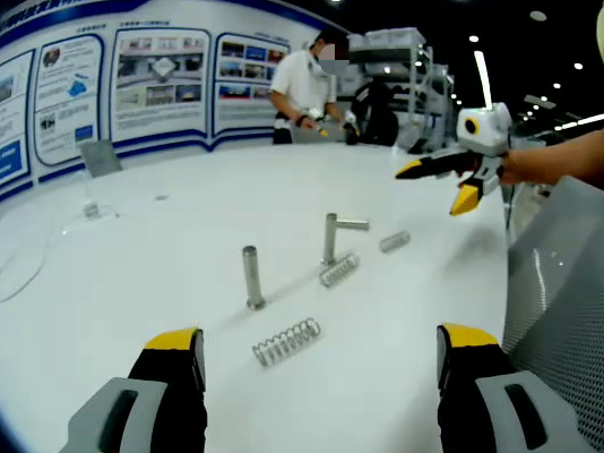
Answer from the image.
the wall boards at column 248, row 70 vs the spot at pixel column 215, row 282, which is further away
The wall boards at column 248, row 70.

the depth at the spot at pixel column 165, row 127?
Around 68.9 inches.

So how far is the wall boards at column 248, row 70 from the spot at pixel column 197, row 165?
Around 75.2 inches.

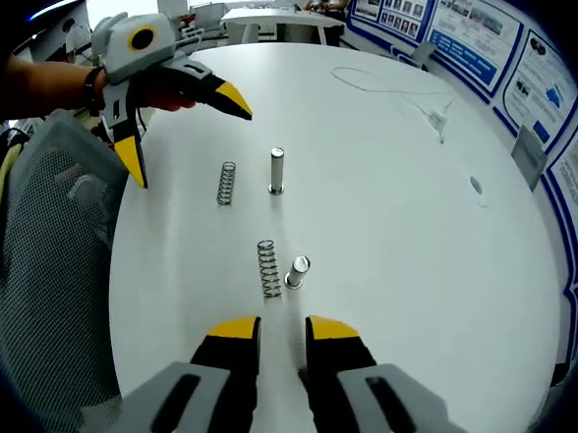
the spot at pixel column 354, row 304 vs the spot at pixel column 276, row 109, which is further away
The spot at pixel column 276, row 109.

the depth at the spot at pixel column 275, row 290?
Around 7.0 inches.

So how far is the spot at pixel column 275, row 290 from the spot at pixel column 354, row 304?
Around 3.0 inches.

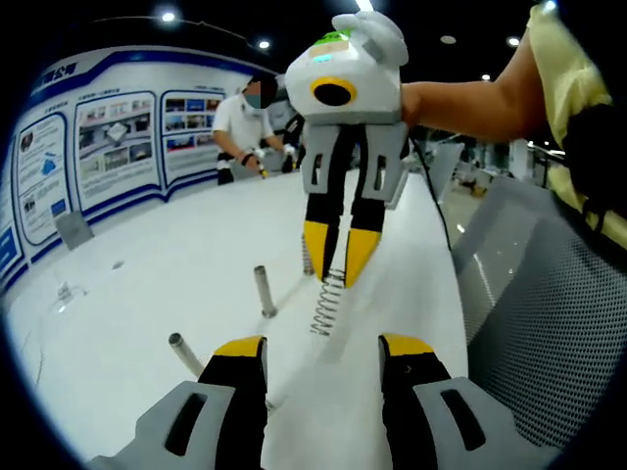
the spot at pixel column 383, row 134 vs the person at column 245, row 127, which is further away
The person at column 245, row 127.

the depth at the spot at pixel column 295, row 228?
Around 17.1 inches.

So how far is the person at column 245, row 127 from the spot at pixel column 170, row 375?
Around 55.8 inches.

